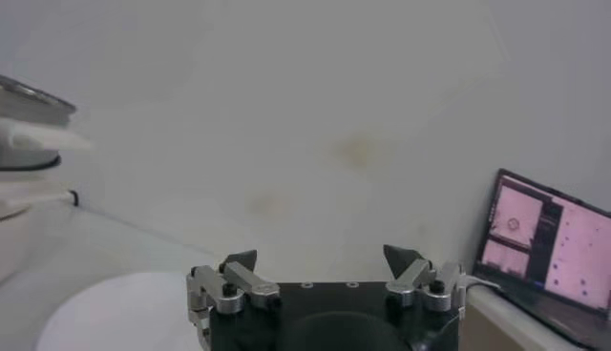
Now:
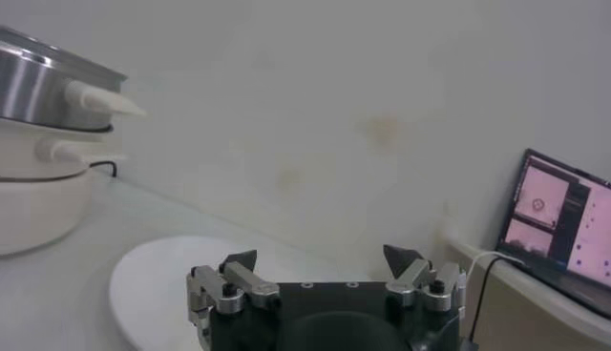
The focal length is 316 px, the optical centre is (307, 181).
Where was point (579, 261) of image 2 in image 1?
[556, 281]
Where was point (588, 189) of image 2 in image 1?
[561, 207]
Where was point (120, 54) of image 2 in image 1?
[84, 80]
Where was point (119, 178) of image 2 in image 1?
[82, 207]
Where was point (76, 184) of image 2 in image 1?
[15, 225]
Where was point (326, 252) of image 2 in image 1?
[302, 278]
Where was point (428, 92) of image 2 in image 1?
[399, 115]
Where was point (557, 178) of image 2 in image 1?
[530, 197]
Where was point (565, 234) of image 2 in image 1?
[541, 253]
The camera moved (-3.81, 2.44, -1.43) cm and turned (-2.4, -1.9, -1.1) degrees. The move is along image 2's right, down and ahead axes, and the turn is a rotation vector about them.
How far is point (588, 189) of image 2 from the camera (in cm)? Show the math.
Same point in image 1: (561, 207)
Lens distortion: small
Without the rotation = (561, 207) rotated by (2.4, 1.9, 1.1) degrees = (577, 199)
Shift in x = 577 - 588 = -11 px
Pixels from centre = 577 - 307 = 270 px
Depth = (focal length × move right - pixels from centre × move ahead) / shift = (316 × (-3.81) - 270 × (-1.43)) / (-11) = (-1203.96 - (-386.1)) / (-11) = -817.86 / (-11) = 74.4 cm
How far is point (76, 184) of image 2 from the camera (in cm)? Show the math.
Same point in image 1: (15, 225)
Lens distortion: small
Without the rotation = (15, 225) rotated by (2.4, 1.9, 1.1) degrees = (34, 205)
Shift in x = 34 - 76 = -42 px
Pixels from centre = 34 - 307 = -273 px
Depth = (focal length × move right - pixels from centre × move ahead) / shift = (316 × (-3.81) - (-273) × (-1.43)) / (-42) = (-1203.96 - 390.39) / (-42) = -1594.35 / (-42) = 38.0 cm
